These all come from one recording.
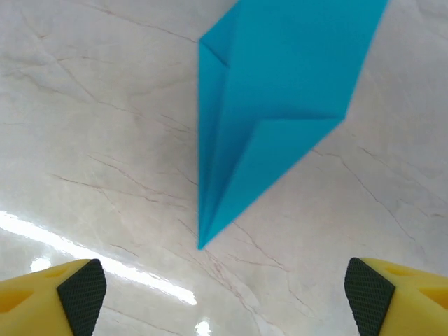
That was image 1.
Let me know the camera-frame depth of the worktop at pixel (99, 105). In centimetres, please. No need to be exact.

16 cm.

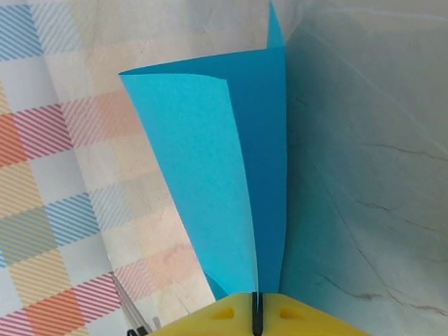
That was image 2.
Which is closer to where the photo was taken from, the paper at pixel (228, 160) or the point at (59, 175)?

The paper at pixel (228, 160).

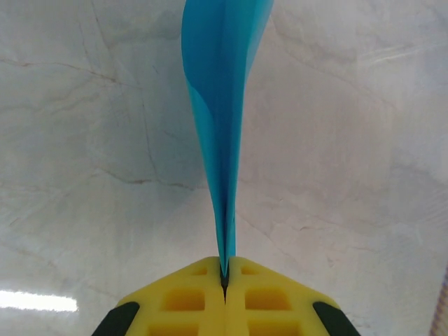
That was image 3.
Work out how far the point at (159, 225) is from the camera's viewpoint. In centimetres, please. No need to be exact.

16 cm.

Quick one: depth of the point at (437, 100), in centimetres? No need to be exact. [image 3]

32 cm.

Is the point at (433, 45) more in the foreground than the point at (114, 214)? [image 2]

Yep.

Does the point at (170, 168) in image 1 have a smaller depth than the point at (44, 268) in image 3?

Nope.

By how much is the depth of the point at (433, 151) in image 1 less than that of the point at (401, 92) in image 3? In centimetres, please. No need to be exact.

8 cm.

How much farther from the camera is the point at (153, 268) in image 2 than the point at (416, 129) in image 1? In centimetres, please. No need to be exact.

19 cm.

